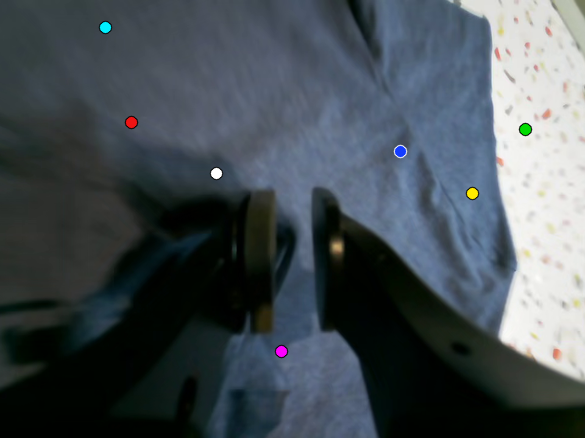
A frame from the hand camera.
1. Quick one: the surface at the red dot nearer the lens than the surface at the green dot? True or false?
true
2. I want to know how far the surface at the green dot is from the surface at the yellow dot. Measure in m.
about 0.124 meters
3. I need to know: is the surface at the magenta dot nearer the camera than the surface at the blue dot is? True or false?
true
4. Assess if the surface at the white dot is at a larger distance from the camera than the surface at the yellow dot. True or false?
false
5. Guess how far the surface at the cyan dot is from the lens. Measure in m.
about 0.164 meters
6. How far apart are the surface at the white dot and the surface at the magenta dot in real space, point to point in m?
about 0.105 meters
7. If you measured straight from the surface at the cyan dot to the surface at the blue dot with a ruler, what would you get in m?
about 0.191 meters
